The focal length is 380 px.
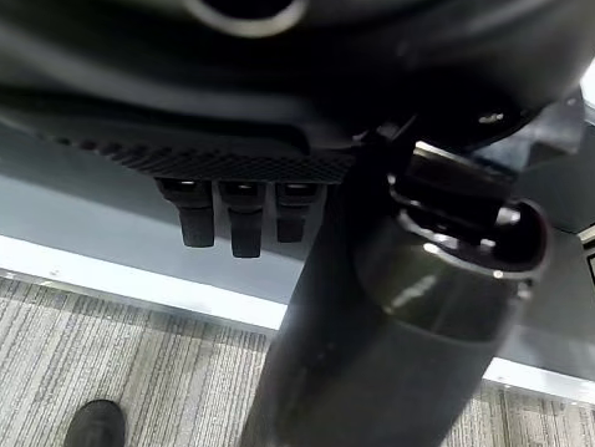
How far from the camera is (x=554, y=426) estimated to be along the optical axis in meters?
0.740

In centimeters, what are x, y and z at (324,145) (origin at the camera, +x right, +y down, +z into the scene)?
(0.4, -1.3, 6.4)

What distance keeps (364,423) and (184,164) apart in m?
0.059

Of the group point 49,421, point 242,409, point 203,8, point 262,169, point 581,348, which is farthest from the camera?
point 581,348

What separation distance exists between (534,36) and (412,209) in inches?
1.01

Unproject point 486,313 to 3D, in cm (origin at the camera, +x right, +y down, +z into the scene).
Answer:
(2.7, 1.3, 5.4)

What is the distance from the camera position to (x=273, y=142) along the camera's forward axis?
6.4 cm

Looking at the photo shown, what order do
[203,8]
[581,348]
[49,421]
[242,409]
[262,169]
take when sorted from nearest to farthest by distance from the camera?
[203,8]
[262,169]
[49,421]
[242,409]
[581,348]

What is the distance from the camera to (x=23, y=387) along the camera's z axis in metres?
0.481

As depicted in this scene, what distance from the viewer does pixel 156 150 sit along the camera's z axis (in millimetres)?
67

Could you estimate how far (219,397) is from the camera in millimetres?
556

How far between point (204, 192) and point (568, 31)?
10.0 cm

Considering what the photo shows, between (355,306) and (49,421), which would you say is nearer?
(355,306)

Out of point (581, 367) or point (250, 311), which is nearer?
point (250, 311)

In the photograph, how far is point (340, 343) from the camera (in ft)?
0.206

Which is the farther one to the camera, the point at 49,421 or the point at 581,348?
the point at 581,348

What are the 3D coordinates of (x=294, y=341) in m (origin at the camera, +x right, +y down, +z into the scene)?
(-0.001, 0.024, 0.074)

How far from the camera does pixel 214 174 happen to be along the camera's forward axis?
0.266 ft

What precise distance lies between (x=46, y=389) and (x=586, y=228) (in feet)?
3.204

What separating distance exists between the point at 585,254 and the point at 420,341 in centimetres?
96.6

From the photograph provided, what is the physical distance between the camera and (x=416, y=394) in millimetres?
61

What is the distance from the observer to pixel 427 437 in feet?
0.215
